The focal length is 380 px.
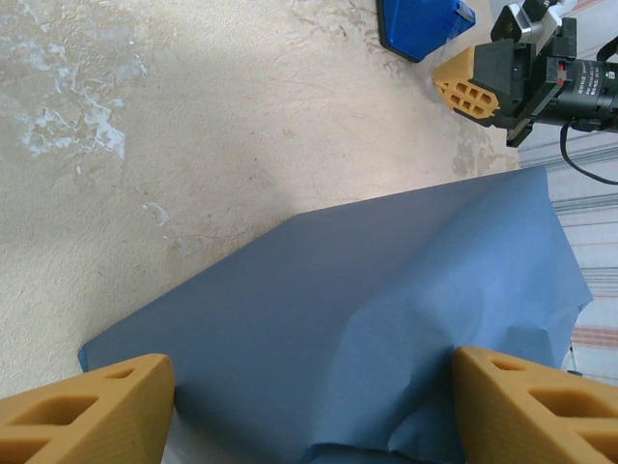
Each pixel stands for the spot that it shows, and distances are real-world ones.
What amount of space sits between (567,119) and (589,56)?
320mm

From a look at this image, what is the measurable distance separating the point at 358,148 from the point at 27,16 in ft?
0.733

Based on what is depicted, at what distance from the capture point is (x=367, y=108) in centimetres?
32.4

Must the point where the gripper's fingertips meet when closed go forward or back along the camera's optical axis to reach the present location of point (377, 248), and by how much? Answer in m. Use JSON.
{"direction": "forward", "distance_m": 0.027}

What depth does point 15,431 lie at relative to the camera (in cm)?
6.0

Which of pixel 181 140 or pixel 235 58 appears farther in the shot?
pixel 235 58

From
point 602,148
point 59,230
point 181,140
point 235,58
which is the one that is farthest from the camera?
point 602,148

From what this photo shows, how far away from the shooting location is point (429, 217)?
0.430ft

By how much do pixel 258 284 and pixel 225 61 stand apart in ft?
0.526

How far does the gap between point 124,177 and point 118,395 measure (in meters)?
0.139

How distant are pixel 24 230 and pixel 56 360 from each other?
0.057m

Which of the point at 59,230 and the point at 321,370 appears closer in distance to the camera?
the point at 321,370

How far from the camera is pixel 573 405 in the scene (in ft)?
0.232

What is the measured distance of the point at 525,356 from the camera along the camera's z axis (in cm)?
10.8

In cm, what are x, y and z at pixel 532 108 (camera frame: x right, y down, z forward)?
(19.5, -10.3, 31.9)

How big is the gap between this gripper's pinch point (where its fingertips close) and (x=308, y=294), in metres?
0.021

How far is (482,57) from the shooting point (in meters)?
0.324

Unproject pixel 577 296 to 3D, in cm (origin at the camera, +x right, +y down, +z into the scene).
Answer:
(9.8, 2.4, 13.4)

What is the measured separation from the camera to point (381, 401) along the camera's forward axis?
7.5 cm

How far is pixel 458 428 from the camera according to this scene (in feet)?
0.294

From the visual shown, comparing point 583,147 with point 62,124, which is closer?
point 62,124

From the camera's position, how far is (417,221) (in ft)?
0.430

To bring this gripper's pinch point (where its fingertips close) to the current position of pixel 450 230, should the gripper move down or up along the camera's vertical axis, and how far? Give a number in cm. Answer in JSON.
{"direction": "up", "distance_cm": 3.4}

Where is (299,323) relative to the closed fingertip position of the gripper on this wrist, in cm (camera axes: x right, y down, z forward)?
(-0.2, -1.1, 0.0)

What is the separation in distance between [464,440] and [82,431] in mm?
79

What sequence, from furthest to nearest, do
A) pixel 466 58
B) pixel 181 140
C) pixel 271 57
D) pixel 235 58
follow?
pixel 466 58 → pixel 271 57 → pixel 235 58 → pixel 181 140

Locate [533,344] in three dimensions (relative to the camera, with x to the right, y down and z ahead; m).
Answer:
(0.069, 0.034, 0.112)
